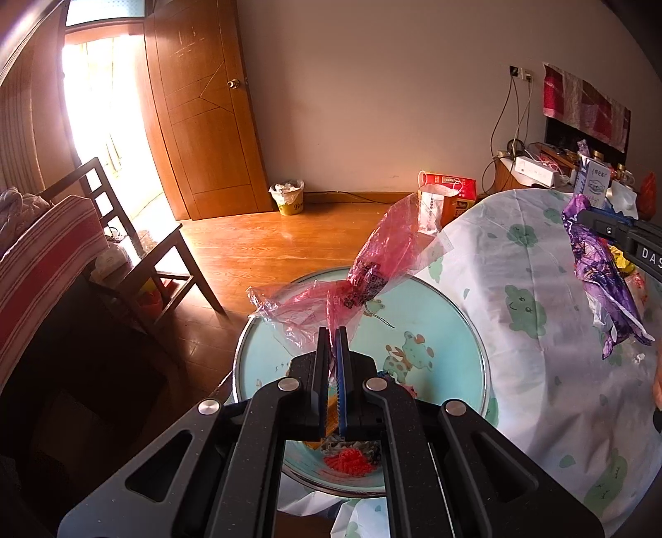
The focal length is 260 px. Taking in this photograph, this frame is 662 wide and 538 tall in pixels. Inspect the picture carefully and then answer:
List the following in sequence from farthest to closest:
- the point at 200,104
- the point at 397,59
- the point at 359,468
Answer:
1. the point at 200,104
2. the point at 397,59
3. the point at 359,468

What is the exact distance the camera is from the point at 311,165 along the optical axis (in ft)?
5.354

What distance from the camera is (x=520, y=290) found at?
201mm

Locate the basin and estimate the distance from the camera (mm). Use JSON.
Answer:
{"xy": [463, 331], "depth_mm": 219}

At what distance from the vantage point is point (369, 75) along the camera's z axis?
3.842 feet

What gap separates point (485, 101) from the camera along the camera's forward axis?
1091 millimetres

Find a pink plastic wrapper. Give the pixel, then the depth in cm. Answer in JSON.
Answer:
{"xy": [364, 285], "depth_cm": 14.8}

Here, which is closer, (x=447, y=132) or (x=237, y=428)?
(x=237, y=428)

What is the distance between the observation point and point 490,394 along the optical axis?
0.530 ft

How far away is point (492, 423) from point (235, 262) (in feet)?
4.609

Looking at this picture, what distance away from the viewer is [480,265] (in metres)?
0.239

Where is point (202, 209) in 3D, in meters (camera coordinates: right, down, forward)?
(-1.048, -0.512, 1.849)

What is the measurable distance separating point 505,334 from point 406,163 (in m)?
1.583

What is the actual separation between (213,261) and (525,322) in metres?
1.527

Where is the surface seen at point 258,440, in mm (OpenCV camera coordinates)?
(-19, 43, 53)

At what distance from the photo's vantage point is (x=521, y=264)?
0.752 feet

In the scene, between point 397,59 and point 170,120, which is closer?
point 397,59

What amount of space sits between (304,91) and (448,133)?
936mm

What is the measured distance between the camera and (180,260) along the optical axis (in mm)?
1445
